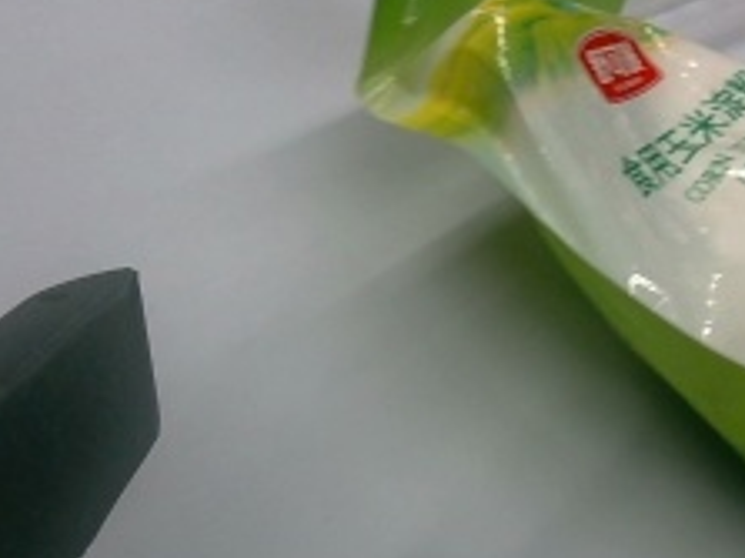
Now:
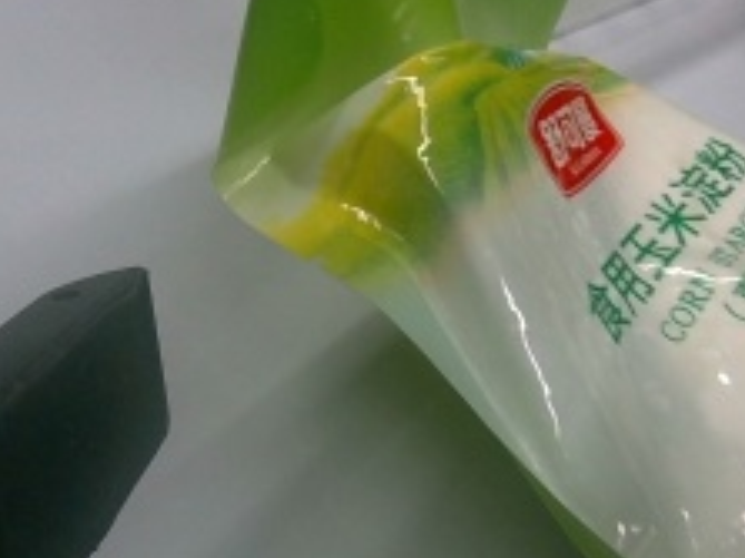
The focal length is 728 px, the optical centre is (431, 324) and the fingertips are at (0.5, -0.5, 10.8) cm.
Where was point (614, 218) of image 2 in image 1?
[651, 124]
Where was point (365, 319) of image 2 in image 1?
[472, 215]
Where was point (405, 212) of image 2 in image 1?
[486, 101]
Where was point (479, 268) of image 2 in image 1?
[534, 130]
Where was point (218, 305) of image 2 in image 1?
[351, 212]
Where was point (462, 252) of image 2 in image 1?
[523, 119]
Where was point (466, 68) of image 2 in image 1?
[525, 6]
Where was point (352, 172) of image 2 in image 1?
[449, 79]
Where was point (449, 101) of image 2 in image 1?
[513, 25]
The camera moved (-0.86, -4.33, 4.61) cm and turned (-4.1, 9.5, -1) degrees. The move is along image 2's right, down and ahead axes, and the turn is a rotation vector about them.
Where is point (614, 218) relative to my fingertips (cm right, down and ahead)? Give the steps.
Match in image 1: (651, 124)
Lens distortion: small
With the camera's turn undone = (651, 124) rotated by (4.1, -9.5, 1) degrees = (532, 78)
Shift in y = 78 - 218 = -140 px
Pixels from centre = 78 - 324 = -246 px
Depth = (focal length · move down - pixels from centre · move ahead) / shift = (728 · (-4.33) - (-246) · 4.61) / (-140) = (-3152.24 - (-1134.06)) / (-140) = -2018.18 / (-140) = 14.4 cm
Right of the camera = (x - centre x) · depth / focal length = (614 - 431) · 14.4 / 728 = 3.6 cm
Down from the camera = (y - centre y) · depth / focal length = (218 - 324) · 14.4 / 728 = -2.1 cm
From the fingertips = (right, down, depth) - fingertips = (3.6, -2.1, 14.4) - (0.5, -0.5, 10.8) = (3.1, -1.6, 3.6) cm
Between the fingers? no
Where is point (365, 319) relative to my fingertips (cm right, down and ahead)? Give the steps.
Match in image 1: (472, 215)
Lens distortion: small
With the camera's turn undone = (472, 215) rotated by (4.1, -9.5, 1) degrees = (353, 160)
Shift in y = 160 - 319 = -159 px
Pixels from centre = 160 - 324 = -164 px
Depth = (focal length · move down - pixels from centre · move ahead) / shift = (728 · (-4.33) - (-164) · 4.61) / (-159) = (-3152.24 - (-756.04)) / (-159) = -2396.2 / (-159) = 15.1 cm
Right of the camera = (x - centre x) · depth / focal length = (365 - 431) · 15.1 / 728 = -1.4 cm
Down from the camera = (y - centre y) · depth / focal length = (319 - 324) · 15.1 / 728 = -0.1 cm
From the fingertips = (right, down, depth) - fingertips = (-1.4, -0.1, 15.1) - (0.5, -0.5, 10.8) = (-1.9, 0.4, 4.3) cm
Between the fingers? no
